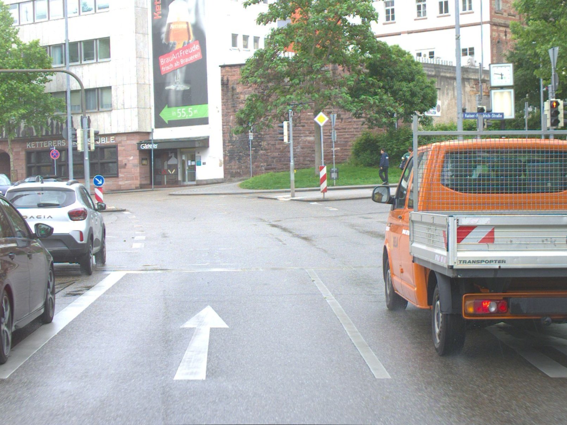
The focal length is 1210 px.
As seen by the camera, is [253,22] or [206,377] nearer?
[206,377]

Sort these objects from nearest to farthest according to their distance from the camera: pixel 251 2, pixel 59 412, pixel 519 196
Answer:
pixel 59 412 < pixel 519 196 < pixel 251 2

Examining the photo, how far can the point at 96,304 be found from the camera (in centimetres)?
1483

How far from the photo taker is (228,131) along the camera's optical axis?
77716 millimetres

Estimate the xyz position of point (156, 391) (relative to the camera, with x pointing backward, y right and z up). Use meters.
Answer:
(-8.95, -0.94, -1.31)

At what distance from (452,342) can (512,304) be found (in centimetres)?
100

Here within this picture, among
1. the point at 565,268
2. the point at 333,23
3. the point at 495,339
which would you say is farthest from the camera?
the point at 333,23

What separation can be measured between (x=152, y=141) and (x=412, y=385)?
71415 mm

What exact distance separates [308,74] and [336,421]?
186 feet

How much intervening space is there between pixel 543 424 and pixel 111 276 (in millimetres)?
11283

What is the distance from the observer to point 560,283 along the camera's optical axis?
915 cm

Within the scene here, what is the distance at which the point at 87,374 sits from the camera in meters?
9.78

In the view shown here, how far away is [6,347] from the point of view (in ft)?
31.9

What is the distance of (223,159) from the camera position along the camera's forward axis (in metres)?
78.1

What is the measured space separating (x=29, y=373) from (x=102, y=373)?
622 millimetres

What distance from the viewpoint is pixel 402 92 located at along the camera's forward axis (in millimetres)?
64552

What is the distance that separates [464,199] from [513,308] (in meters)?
2.14

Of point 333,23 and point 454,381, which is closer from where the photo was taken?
point 454,381

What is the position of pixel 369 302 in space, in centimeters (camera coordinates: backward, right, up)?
(-1498, 106, -111)

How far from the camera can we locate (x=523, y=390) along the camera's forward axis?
9.12 meters

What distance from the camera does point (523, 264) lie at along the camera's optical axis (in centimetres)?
909

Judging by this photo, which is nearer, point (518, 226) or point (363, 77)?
point (518, 226)

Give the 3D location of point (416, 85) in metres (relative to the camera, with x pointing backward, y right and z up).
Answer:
(-64.01, 6.99, 6.66)
